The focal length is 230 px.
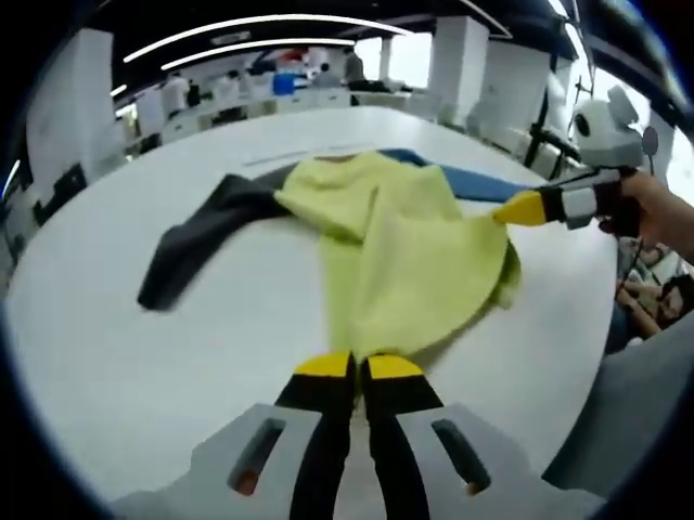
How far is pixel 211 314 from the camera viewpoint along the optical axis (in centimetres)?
15.7

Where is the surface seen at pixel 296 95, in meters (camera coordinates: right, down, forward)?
(-0.571, -1.537, 1.790)

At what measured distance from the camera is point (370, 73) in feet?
13.872

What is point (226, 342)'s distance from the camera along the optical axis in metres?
0.142

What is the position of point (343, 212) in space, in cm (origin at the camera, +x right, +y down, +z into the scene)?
(-1.3, -4.5, 24.4)

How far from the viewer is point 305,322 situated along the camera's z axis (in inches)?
6.39

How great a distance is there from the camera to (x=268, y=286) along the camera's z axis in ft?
0.603

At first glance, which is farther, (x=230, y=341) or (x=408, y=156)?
(x=408, y=156)

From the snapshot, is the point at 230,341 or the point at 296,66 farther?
the point at 296,66

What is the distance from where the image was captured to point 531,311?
6.73 inches

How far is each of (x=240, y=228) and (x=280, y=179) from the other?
0.335 ft

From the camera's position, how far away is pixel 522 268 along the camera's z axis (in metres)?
0.214

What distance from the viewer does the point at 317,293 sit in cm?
18.2

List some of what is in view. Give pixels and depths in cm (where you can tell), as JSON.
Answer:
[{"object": "yellow garment", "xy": [401, 249], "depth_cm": 18.5}, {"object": "white table", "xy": [130, 347]}]

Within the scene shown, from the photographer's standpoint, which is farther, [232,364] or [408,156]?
[408,156]

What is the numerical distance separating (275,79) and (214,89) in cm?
63.9

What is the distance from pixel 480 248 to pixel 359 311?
0.131 metres

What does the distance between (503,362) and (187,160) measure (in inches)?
27.18
